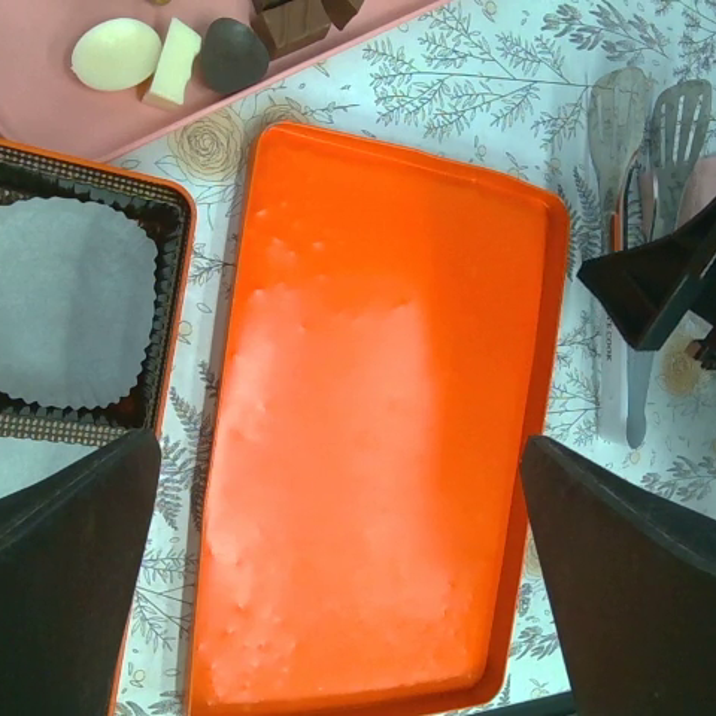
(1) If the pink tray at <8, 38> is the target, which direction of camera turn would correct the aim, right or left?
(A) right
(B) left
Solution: (B) left
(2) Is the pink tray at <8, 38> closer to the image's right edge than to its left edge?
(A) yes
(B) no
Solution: (B) no
